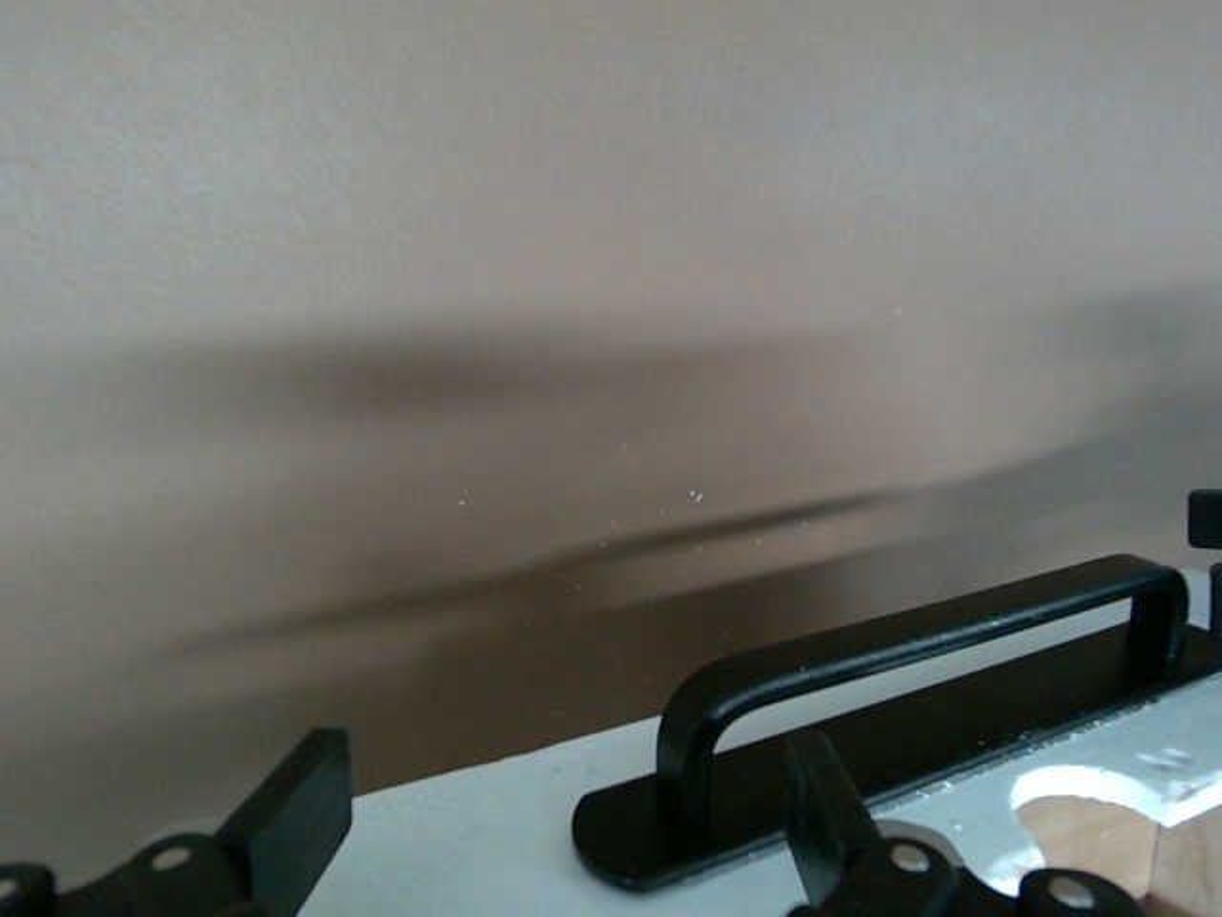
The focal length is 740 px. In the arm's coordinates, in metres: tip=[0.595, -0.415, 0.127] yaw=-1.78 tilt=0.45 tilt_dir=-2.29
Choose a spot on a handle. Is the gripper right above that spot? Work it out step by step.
Handle: pixel (745, 682)
Going straight down, the gripper lands at: (449, 534)
Gap right in the picture ≈ 0.039 m
Gap up in the picture ≈ 0.011 m, after correcting for the viewing angle (in raw pixels, the point is below the landing spot)
Picture right, in the arm's axes = (cos(yaw), sin(yaw)) = (cos(-1.78), sin(-1.78)) = (-0.208, -0.978)
Picture up, in the arm's axes = (-sin(yaw), cos(yaw)) = (0.978, -0.208)
Move = gap right * picture right + gap up * picture up = 0.039 * (-0.208, -0.978) + 0.011 * (0.978, -0.208) = (0.003, -0.040) m
Goal = tip + move = (0.595, -0.415) + (0.003, -0.040) = (0.598, -0.455) m
Distance to move = sqrt(0.003^2 + (-0.040)^2) = 0.040 m
Lined up (within 0.02 m)? 0.040 >= 0.02, so no
